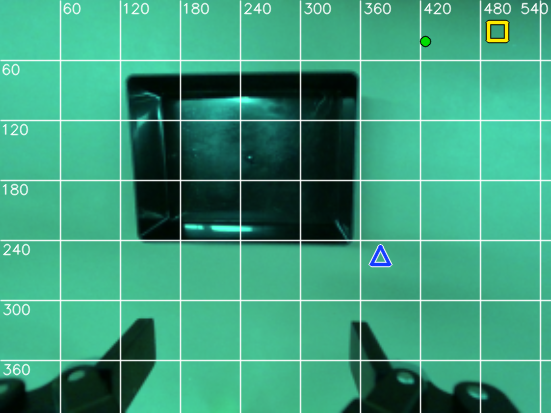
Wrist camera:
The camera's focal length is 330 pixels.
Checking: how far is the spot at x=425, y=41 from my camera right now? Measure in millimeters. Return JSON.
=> {"estimate_mm": 522}
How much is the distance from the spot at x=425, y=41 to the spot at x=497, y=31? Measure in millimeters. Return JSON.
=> {"estimate_mm": 109}
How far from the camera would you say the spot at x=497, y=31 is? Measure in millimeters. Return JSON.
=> {"estimate_mm": 514}
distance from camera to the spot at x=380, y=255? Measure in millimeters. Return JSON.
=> {"estimate_mm": 587}
